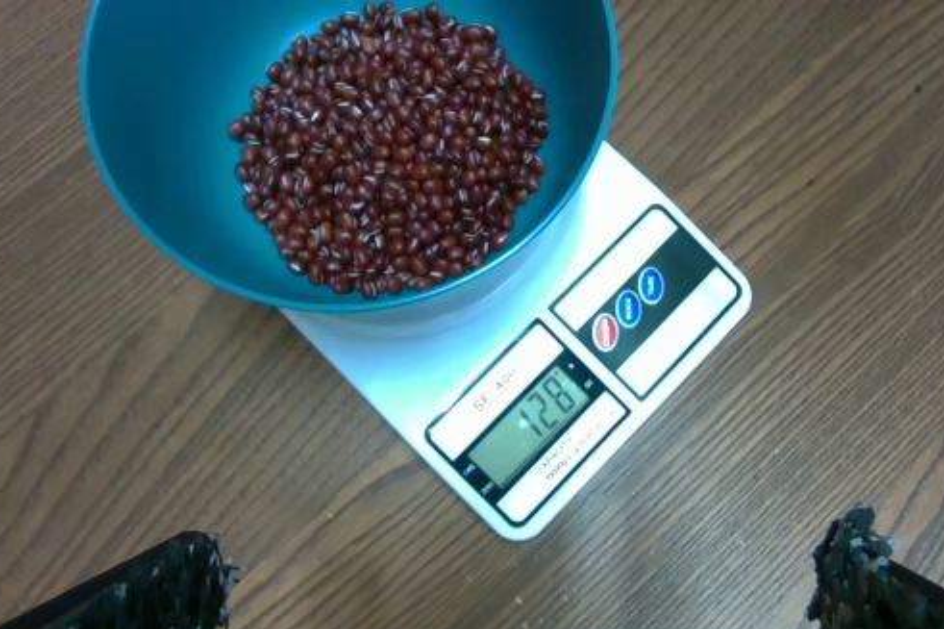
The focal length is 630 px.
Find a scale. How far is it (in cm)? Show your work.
Pixel: (521, 368)
Edge pixels: (399, 434), (651, 183)
Size in the image = √((651 - 399)² + (434 - 183)²) = 356 px
Real size ≈ 15.3 cm
Depth = focal length · real size / size in the image = 630 · 15.3 / 356 = 27.1 cm
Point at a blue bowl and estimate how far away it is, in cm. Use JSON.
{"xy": [175, 54], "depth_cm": 22.5}
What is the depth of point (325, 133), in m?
0.24
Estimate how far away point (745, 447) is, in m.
0.28
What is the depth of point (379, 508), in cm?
26.8
